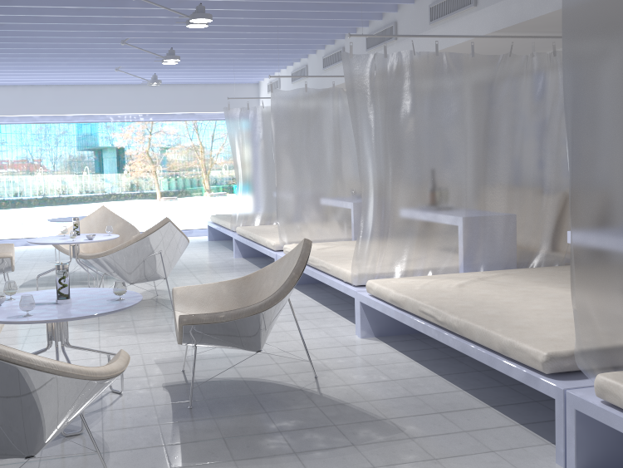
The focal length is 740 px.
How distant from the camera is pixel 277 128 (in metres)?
6.88

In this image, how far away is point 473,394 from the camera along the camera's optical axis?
370 cm

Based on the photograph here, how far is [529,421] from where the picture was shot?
10.9ft

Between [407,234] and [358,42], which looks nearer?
[407,234]

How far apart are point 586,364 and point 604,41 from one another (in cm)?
117

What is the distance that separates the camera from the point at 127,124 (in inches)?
513

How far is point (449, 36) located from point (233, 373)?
2623 millimetres

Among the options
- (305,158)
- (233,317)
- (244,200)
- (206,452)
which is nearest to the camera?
(206,452)

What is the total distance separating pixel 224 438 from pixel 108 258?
3.00 metres

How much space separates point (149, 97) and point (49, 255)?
3.05 meters

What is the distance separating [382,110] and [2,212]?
31.8 ft

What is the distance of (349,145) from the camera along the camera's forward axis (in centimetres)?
710

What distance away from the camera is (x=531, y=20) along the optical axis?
4649mm

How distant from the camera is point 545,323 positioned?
3.40 metres

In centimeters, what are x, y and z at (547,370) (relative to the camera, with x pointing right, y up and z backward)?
(91, -53, -293)

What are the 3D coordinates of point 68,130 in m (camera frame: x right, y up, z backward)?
(-4.29, 1.82, -12.75)

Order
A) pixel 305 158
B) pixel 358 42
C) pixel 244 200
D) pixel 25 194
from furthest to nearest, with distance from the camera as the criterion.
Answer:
pixel 25 194 → pixel 244 200 → pixel 358 42 → pixel 305 158

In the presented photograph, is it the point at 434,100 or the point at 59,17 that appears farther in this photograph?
the point at 59,17

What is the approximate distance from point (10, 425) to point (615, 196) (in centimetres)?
226

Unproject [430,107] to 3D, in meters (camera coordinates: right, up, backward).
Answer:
(0.80, 0.85, -4.97)

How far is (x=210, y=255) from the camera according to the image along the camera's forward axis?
9.42 meters

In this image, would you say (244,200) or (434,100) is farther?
(244,200)

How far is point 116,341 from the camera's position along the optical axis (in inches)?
194
